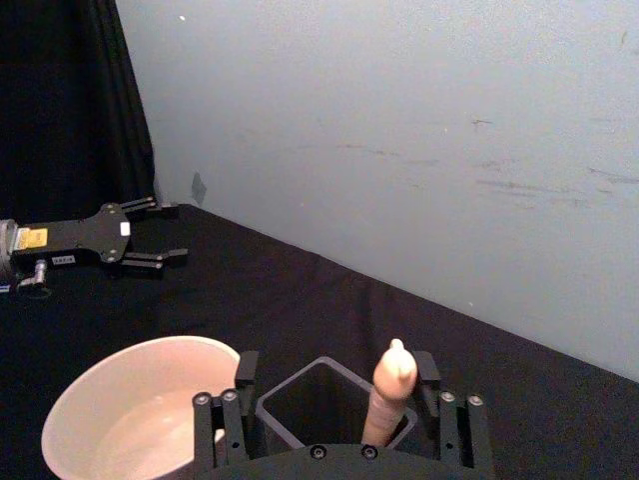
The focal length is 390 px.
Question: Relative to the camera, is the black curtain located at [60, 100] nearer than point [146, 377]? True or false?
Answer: false

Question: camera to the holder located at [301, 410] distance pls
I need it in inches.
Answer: about 8.6 inches

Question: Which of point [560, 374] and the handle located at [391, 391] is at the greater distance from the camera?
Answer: point [560, 374]

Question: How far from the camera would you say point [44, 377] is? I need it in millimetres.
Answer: about 392 millimetres

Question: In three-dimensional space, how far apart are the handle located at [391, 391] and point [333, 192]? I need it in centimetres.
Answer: about 42.1 centimetres

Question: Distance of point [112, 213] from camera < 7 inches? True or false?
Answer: false

